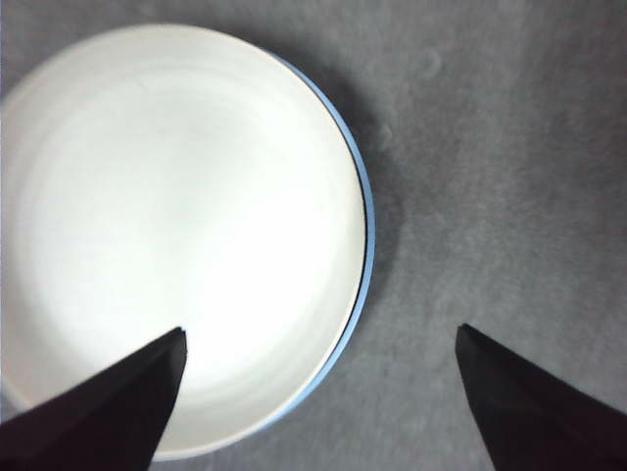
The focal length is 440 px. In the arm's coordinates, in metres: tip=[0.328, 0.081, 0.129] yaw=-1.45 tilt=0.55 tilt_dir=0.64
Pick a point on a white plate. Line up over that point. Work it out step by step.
White plate: pixel (181, 190)
Spot straight below the gripper: (379, 314)
Gap right in the picture ≈ -0.104 m
Gap up in the picture ≈ 0.063 m
Picture right, in the arm's axes = (cos(yaw), sin(yaw)) = (cos(-1.45), sin(-1.45)) = (0.121, -0.993)
Picture up, in the arm's axes = (-sin(yaw), cos(yaw)) = (0.993, 0.121)
Move = gap right × picture right + gap up × picture up = -0.104 × (0.121, -0.993) + 0.063 × (0.993, 0.121) = (0.050, 0.111) m
Target = tip + move = (0.328, 0.081) + (0.050, 0.111) = (0.378, 0.192) m
Distance to move = √(0.050² + 0.111²) = 0.122 m
Already lined up (within 0.02 m)? 0.122 ≥ 0.02, so no
